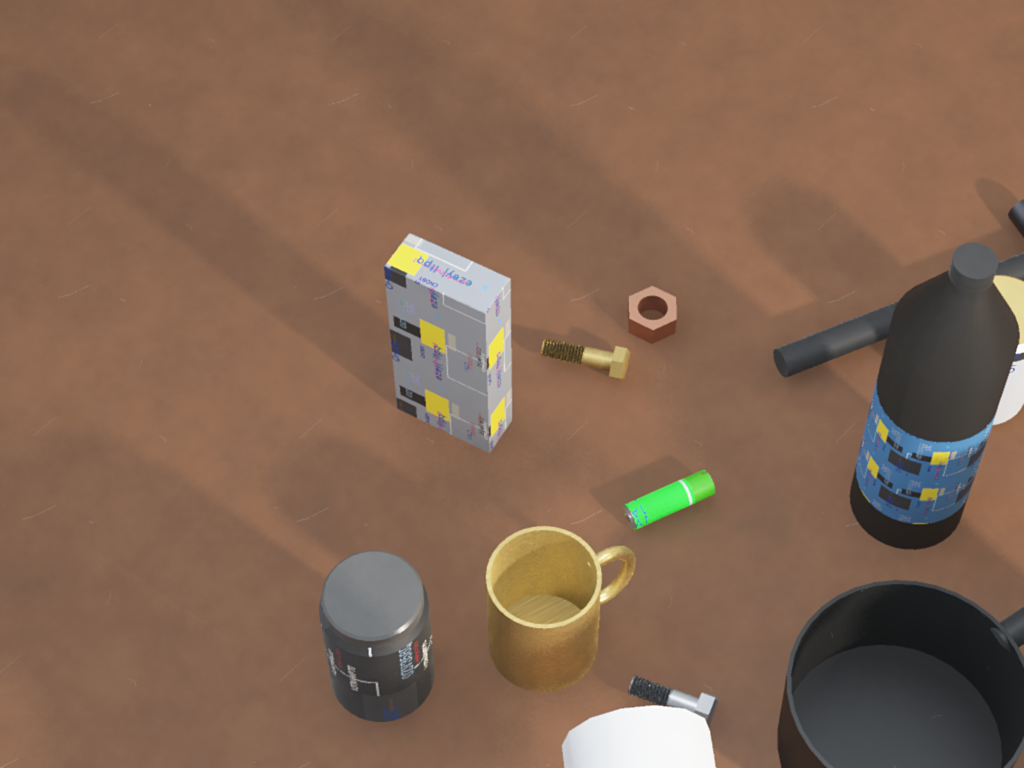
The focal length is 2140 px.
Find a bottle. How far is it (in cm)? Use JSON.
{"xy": [934, 403], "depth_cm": 147.7}
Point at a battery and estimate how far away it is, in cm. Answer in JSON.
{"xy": [669, 499], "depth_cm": 164.7}
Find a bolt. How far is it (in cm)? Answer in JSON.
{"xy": [589, 356], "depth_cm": 172.2}
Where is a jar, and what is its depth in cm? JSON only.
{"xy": [377, 636], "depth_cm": 145.9}
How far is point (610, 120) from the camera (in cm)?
188.5
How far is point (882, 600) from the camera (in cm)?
153.9
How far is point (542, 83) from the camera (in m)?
1.91
